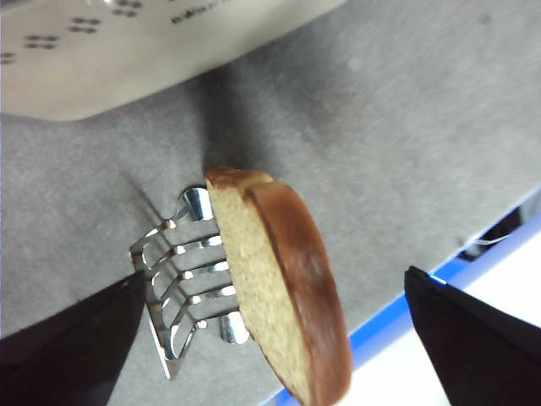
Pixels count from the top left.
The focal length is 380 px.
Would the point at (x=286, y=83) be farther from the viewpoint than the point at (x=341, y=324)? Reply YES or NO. YES
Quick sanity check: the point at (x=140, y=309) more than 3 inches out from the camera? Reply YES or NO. YES
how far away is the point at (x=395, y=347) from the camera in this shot 11.6 inches
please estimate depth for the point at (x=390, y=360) 11.7 inches
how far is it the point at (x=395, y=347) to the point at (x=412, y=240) 3.3 inches
